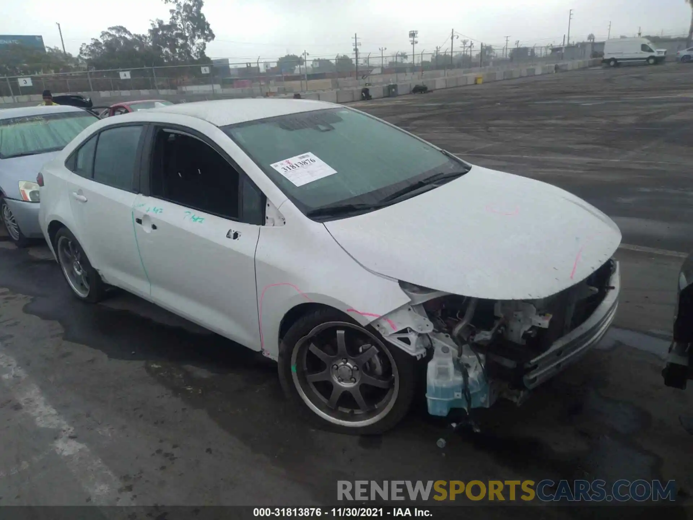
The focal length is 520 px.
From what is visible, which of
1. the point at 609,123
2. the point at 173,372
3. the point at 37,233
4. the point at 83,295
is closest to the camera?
the point at 173,372

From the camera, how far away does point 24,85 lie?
96.6 feet

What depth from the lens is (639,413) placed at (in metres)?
3.02

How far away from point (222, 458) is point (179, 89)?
32.2 metres

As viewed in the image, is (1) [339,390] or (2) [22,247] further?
(2) [22,247]

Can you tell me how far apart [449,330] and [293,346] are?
0.90m

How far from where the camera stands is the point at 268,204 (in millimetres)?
3012

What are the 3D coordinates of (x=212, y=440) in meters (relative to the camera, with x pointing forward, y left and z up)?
(3.04, 0.78, -1.05)

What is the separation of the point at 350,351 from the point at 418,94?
33874 millimetres

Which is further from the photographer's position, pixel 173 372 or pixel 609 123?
pixel 609 123

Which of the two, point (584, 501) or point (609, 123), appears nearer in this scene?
point (584, 501)

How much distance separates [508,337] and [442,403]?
47 cm

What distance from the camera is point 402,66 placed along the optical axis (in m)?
42.2

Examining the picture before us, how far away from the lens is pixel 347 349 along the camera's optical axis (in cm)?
286

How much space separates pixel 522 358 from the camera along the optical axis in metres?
2.55

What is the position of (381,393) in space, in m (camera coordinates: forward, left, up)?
(2.96, -0.20, -0.76)

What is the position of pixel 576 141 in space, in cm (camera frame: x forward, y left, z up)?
(1215, -537, 277)

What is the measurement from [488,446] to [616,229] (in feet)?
5.26

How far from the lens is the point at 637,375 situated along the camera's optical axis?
3363mm

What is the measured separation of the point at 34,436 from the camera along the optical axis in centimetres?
318

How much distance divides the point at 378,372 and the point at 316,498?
2.29 ft

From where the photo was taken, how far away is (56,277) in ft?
18.9

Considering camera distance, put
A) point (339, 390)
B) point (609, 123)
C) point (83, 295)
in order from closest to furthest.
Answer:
point (339, 390), point (83, 295), point (609, 123)
